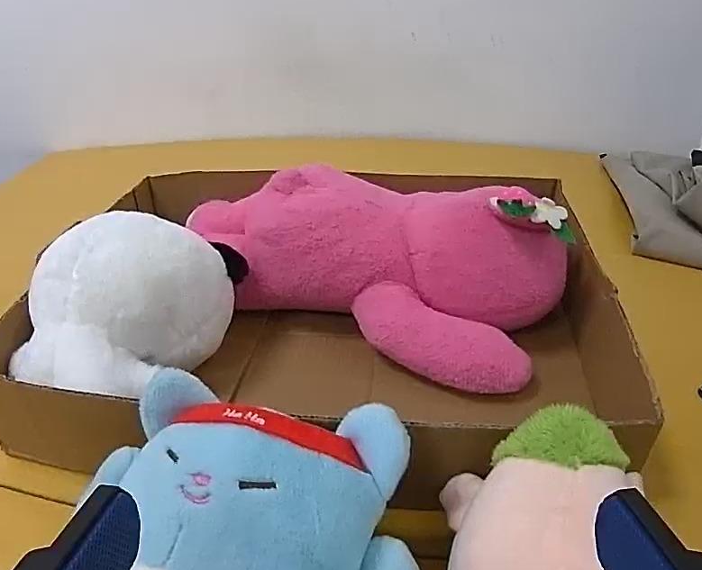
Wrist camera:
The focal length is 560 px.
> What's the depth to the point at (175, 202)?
around 590 mm
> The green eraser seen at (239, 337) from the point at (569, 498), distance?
no green eraser in view
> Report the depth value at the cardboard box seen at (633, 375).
around 310 mm
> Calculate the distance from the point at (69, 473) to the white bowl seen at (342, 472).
not in view
